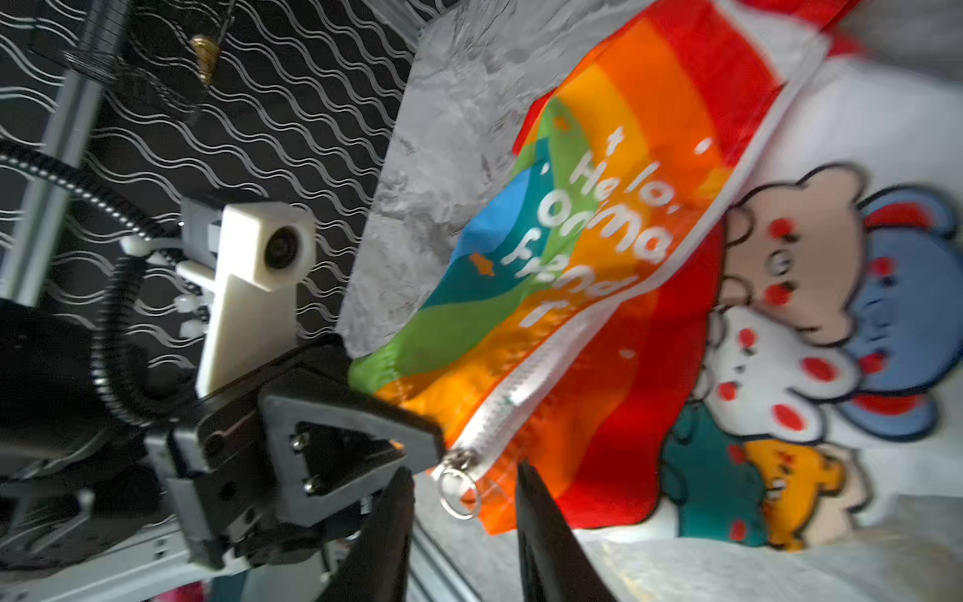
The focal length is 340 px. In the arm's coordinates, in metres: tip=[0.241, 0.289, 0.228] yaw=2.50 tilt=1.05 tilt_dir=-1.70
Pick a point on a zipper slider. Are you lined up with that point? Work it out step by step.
Zipper slider: pixel (459, 460)
Where the gripper would land if lowered vertically: (564, 468)
Offset right in the picture ≈ -0.029 m
Offset up in the picture ≈ 0.003 m
Picture right, in the arm's axes = (cos(yaw), sin(yaw)) = (cos(2.50), sin(2.50)) = (-0.801, 0.598)
Picture up, in the arm's axes = (-sin(yaw), cos(yaw)) = (-0.598, -0.801)
Move = offset right × picture right + offset up × picture up = -0.029 × (-0.801, 0.598) + 0.003 × (-0.598, -0.801) = (0.021, -0.020) m
Target = tip + move = (0.241, 0.289) + (0.021, -0.020) = (0.262, 0.269) m
Distance to move = √(0.021² + (-0.020)²) = 0.029 m
Lined up (within 0.02 m)? 0.029 ≥ 0.02, so no
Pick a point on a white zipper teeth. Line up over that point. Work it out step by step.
White zipper teeth: pixel (509, 404)
Where the gripper would land if lowered vertically: (564, 468)
Offset right in the picture ≈ -0.008 m
Offset up in the picture ≈ 0.023 m
Picture right, in the arm's axes = (cos(yaw), sin(yaw)) = (cos(2.50), sin(2.50)) = (-0.801, 0.598)
Picture up, in the arm's axes = (-sin(yaw), cos(yaw)) = (-0.598, -0.801)
Move = offset right × picture right + offset up × picture up = -0.008 × (-0.801, 0.598) + 0.023 × (-0.598, -0.801) = (-0.007, -0.023) m
Target = tip + move = (0.241, 0.289) + (-0.007, -0.023) = (0.234, 0.266) m
Distance to move = √((-0.007)² + (-0.023)²) = 0.024 m
Already lined up (within 0.02 m)? 0.024 ≥ 0.02, so no
